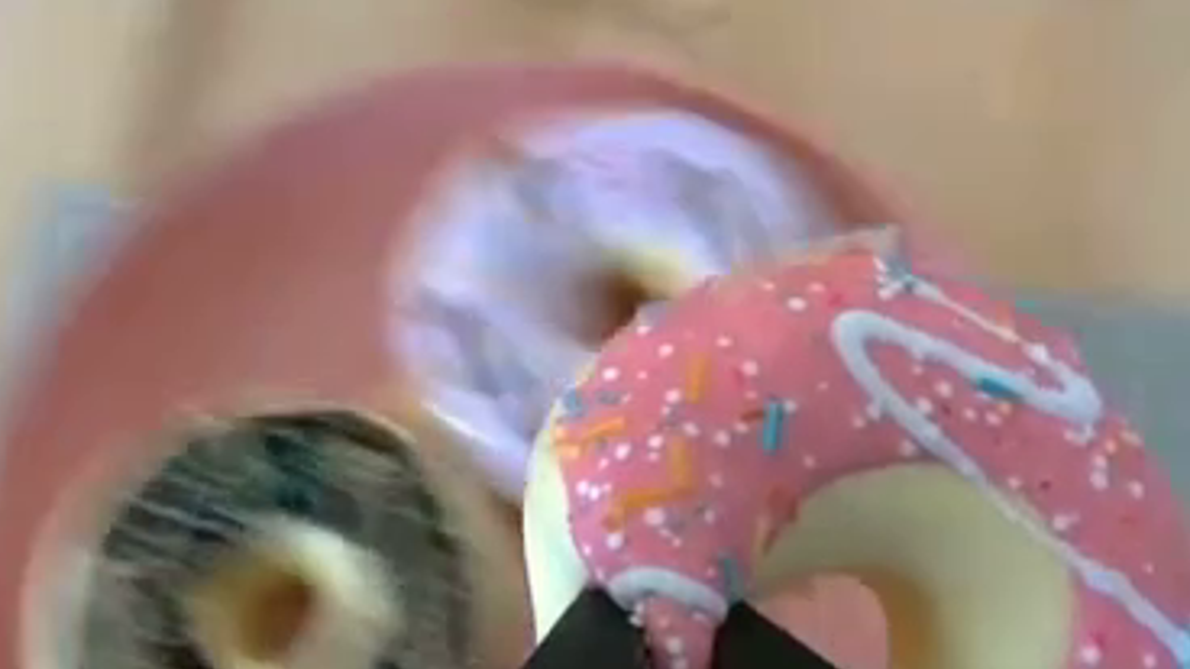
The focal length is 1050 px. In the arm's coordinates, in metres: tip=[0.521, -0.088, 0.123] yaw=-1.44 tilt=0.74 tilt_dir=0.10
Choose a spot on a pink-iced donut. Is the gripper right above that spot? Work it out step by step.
Pink-iced donut: pixel (900, 509)
Spot straight below the gripper: (681, 634)
Gap right in the picture ~ 0.022 m
Gap up in the picture ~ 0.011 m
Picture right, in the arm's axes = (cos(yaw), sin(yaw)) = (cos(-1.44), sin(-1.44)) = (0.130, -0.991)
Picture up, in the arm's axes = (-sin(yaw), cos(yaw)) = (0.991, 0.130)
Move = gap right * picture right + gap up * picture up = 0.022 * (0.130, -0.991) + 0.011 * (0.991, 0.130) = (0.014, -0.020) m
New position = tip + move = (0.521, -0.088) + (0.014, -0.020) = (0.535, -0.108) m
Length of the move = sqrt(0.014**2 + (-0.020)**2) = 0.024 m
Lined up (within 0.02 m)? 0.024 >= 0.02, so no
